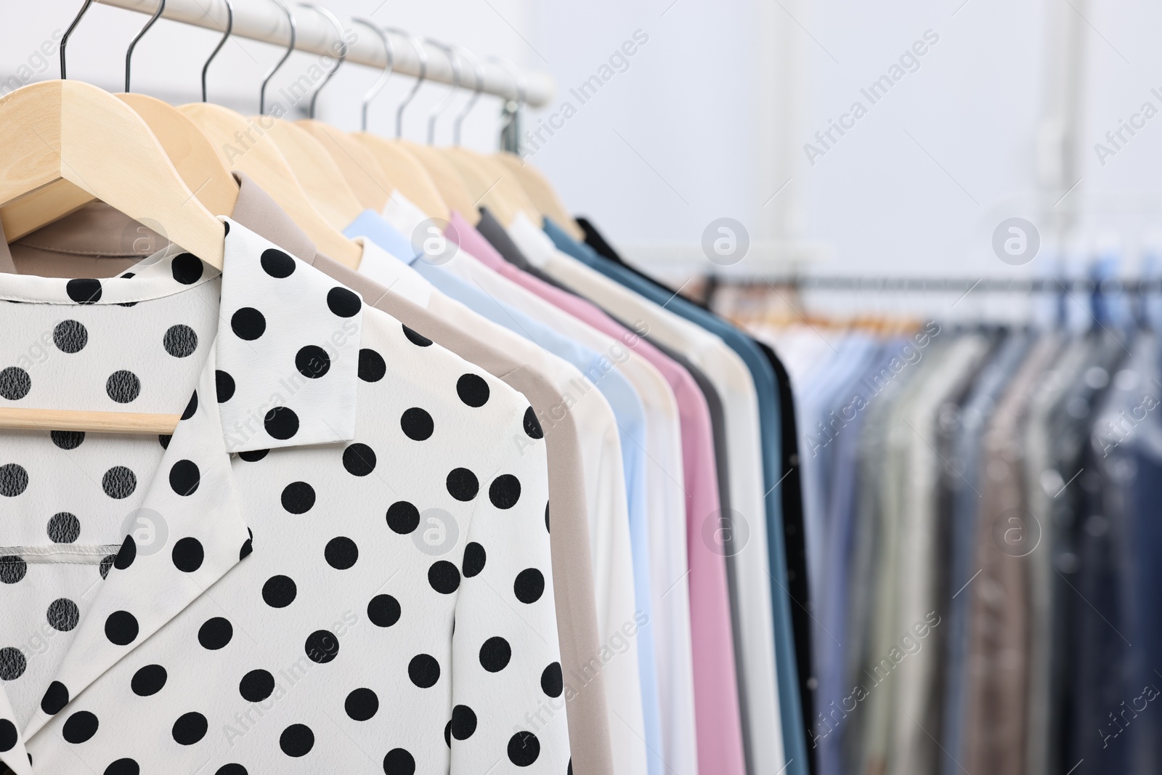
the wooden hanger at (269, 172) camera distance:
90.2 centimetres
